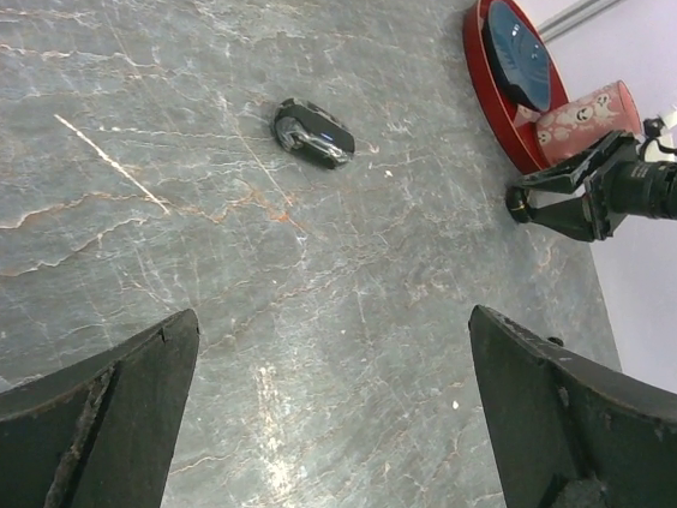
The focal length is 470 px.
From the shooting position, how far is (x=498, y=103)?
0.57 m

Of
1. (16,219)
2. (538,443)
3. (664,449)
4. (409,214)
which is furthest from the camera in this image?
(409,214)

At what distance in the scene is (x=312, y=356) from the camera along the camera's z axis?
11.74 inches

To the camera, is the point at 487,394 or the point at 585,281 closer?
the point at 487,394

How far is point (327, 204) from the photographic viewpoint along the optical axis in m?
0.34

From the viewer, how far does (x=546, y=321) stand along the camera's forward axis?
55.8cm

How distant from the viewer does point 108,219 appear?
231mm

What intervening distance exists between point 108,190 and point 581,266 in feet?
2.18

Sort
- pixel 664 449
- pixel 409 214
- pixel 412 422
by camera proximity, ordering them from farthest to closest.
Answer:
pixel 409 214 → pixel 412 422 → pixel 664 449

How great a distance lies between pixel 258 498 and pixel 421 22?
0.51 m

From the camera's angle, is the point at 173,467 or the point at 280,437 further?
the point at 280,437

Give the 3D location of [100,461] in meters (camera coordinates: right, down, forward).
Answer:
(-0.045, 0.040, 0.088)

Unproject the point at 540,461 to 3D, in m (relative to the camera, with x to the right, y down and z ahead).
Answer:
(0.042, 0.044, 0.097)

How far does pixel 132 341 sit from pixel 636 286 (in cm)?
80.4

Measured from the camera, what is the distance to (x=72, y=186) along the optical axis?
0.734 ft

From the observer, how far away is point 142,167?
0.25m

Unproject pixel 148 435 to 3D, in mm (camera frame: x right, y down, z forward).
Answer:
(-45, 43, 110)

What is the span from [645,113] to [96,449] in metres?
0.89

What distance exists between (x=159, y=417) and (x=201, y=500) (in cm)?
13.7

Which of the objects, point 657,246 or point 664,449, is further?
point 657,246

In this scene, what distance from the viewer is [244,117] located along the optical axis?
31.1cm

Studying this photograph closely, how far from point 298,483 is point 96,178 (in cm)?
19.7

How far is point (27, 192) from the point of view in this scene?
20.9 centimetres
